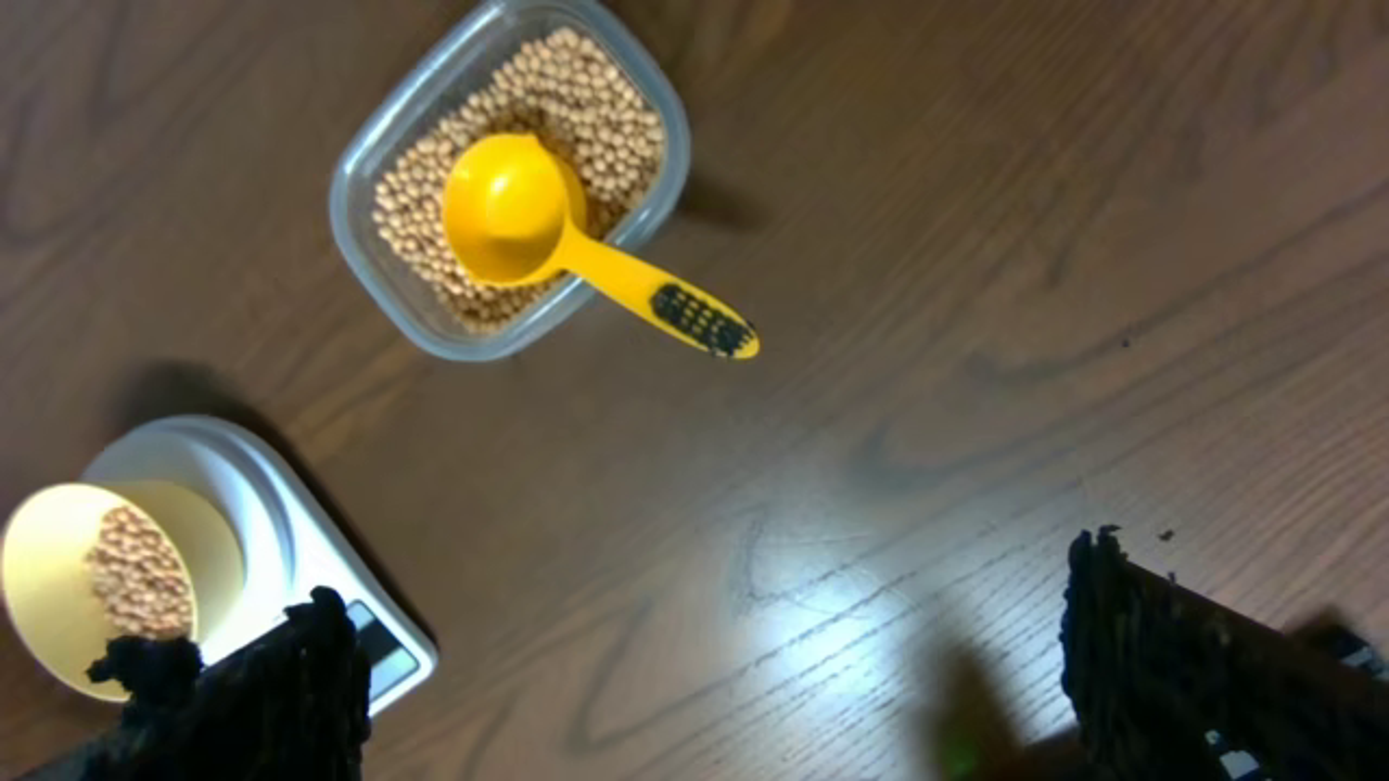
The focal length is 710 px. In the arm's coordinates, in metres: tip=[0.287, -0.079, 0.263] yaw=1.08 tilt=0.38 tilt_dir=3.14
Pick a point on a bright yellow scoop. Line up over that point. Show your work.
Bright yellow scoop: pixel (513, 191)
Going straight down, the gripper lands at: (789, 404)
Offset right in the image ≈ -0.123 m
Offset up in the image ≈ 0.101 m
Image right, in the arm's axes = (cos(yaw), sin(yaw)) = (cos(1.08), sin(1.08)) = (0.471, 0.882)
Image up, in the arm's axes = (-sin(yaw), cos(yaw)) = (-0.882, 0.471)
Move = offset right × image right + offset up × image up = -0.123 × (0.471, 0.882) + 0.101 × (-0.882, 0.471) = (-0.147, -0.061) m
Target = tip + move = (0.287, -0.079) + (-0.147, -0.061) = (0.140, -0.140) m
Distance to move = √((-0.147)² + (-0.061)²) = 0.159 m
Lined up before the move (within 0.02 m)? 0.159 ≥ 0.02, so no
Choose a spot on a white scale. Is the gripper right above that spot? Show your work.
White scale: pixel (196, 452)
Going straight down, the gripper lands at: (789, 404)
Offset right in the image ≈ -0.328 m
Offset up in the image ≈ -0.031 m
Image right, in the arm's axes = (cos(yaw), sin(yaw)) = (cos(1.08), sin(1.08)) = (0.471, 0.882)
Image up, in the arm's axes = (-sin(yaw), cos(yaw)) = (-0.882, 0.471)
Move = offset right × image right + offset up × image up = -0.328 × (0.471, 0.882) + (-0.031) × (-0.882, 0.471) = (-0.127, -0.304) m
Target = tip + move = (0.287, -0.079) + (-0.127, -0.304) = (0.160, -0.383) m
Distance to move = √((-0.127)² + (-0.304)²) = 0.329 m
Lined up (within 0.02 m)? 0.329 ≥ 0.02, so no
